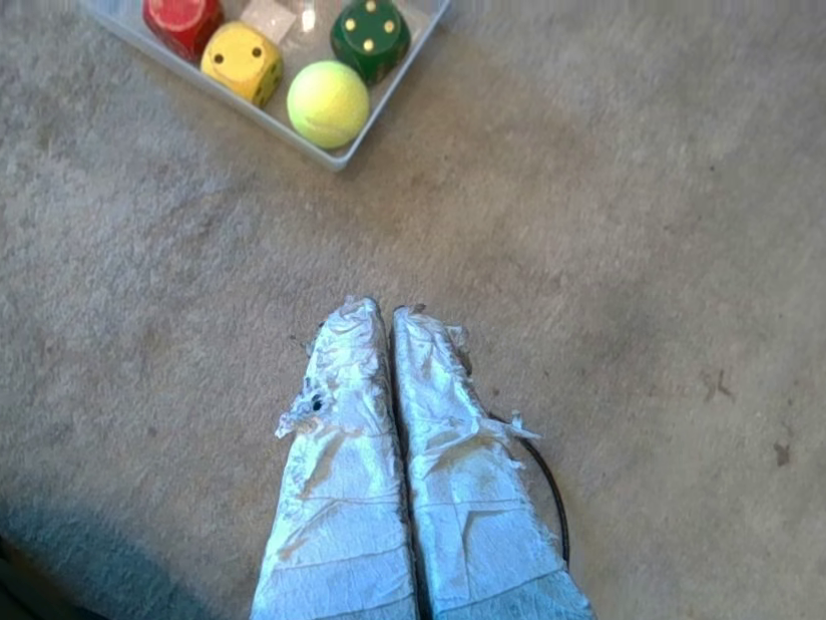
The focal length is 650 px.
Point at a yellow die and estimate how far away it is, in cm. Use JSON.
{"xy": [242, 62], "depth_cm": 50.0}
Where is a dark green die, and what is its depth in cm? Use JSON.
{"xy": [369, 37], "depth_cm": 49.7}
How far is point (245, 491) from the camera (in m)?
0.560
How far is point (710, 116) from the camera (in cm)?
55.0
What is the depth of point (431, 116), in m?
0.551
